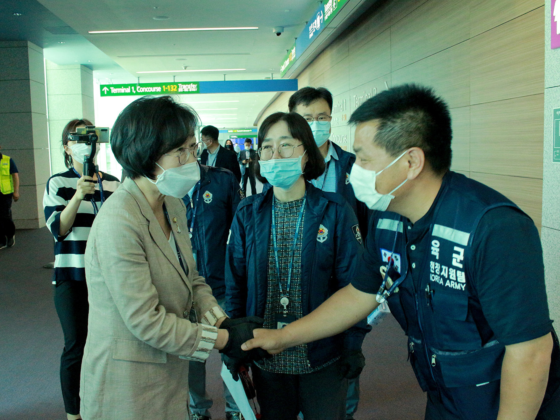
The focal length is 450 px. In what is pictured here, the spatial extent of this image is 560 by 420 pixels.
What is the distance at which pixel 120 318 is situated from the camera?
1.35 meters

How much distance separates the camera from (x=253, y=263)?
5.96 ft

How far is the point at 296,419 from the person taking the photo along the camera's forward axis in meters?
1.85

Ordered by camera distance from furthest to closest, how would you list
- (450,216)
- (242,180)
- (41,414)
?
(242,180) > (41,414) > (450,216)

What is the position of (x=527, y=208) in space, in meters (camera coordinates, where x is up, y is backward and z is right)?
(0.01, -3.19, 1.74)

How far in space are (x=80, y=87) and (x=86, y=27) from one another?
130 inches

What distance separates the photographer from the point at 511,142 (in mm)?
3294

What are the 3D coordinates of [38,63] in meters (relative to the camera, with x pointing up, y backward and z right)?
(3.16, -9.79, -5.23)

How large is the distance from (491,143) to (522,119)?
403 mm

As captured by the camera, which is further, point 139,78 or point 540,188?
point 139,78

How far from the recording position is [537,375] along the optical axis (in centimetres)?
103

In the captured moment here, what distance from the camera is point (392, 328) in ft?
13.4

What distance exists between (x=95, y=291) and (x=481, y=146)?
330cm

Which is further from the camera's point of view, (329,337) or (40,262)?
(40,262)

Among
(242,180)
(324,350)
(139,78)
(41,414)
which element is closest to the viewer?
(324,350)

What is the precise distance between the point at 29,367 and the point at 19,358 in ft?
0.76

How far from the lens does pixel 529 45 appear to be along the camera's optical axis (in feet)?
10.0

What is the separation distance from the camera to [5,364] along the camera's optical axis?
344 cm

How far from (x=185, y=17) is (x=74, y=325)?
737 centimetres

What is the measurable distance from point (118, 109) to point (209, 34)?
10972mm

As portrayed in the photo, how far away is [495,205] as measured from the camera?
3.41 feet

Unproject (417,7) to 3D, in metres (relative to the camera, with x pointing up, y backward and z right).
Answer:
(2.17, -4.89, 1.48)

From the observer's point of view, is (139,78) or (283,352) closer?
(283,352)
